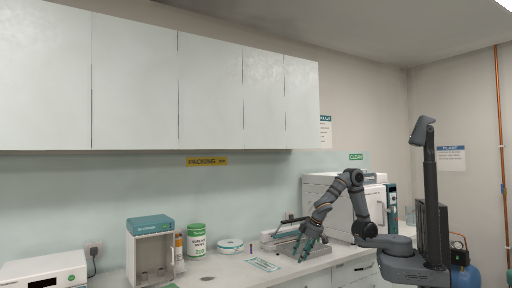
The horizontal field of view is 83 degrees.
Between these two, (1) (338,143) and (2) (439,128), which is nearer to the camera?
(1) (338,143)

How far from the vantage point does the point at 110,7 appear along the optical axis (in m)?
1.670

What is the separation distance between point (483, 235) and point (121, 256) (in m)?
3.132

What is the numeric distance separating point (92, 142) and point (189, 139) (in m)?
0.456

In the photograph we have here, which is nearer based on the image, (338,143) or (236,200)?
(236,200)

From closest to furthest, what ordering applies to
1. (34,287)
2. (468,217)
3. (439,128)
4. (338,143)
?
(34,287) → (338,143) → (468,217) → (439,128)

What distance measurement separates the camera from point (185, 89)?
1556 millimetres

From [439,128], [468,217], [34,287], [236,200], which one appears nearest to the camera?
[34,287]

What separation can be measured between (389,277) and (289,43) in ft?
6.045

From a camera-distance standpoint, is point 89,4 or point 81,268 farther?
point 89,4

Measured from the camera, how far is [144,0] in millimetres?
1777

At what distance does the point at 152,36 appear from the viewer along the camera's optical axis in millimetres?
1474

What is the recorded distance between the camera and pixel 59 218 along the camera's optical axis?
148.4 cm

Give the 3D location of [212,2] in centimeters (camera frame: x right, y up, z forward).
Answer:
(-27.7, 90.0, 183.7)

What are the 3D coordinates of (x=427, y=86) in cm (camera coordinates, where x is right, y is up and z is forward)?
(188.6, 63.2, 317.5)

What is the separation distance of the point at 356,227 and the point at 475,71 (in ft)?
7.744

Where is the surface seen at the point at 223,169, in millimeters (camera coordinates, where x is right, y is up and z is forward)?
(-226, -177, 2010)

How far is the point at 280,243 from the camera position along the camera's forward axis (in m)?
1.900

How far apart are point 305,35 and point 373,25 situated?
1.705 ft

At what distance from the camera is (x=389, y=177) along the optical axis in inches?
121.51

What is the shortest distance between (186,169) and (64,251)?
76.3cm

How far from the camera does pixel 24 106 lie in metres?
1.178

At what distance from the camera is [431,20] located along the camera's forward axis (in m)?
2.158
